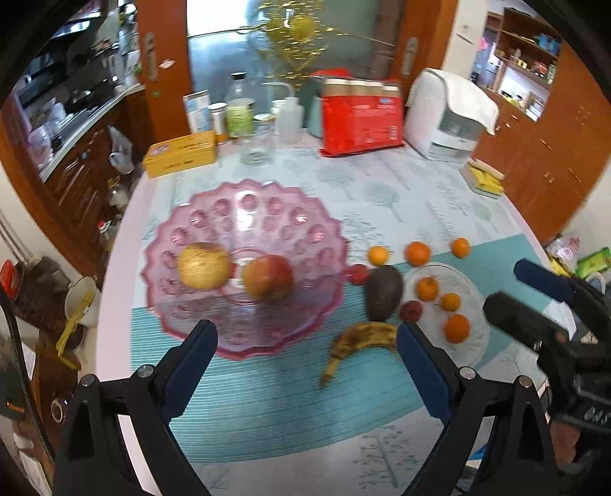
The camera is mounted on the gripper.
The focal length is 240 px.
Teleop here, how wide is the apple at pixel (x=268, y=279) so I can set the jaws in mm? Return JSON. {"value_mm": 63}
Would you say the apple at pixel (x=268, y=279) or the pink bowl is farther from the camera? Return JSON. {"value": "pink bowl"}
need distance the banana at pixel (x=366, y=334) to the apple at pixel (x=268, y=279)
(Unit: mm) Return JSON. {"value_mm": 141}
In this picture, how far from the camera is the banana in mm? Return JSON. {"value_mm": 281}
